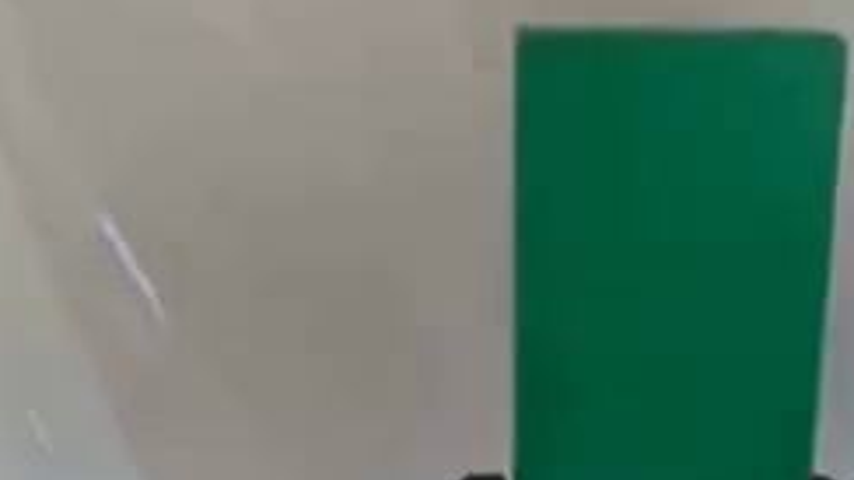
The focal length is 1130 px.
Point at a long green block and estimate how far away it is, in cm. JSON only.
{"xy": [673, 120], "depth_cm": 9.0}
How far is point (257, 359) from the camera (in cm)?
12.9
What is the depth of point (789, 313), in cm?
9.3
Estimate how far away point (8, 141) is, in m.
0.123
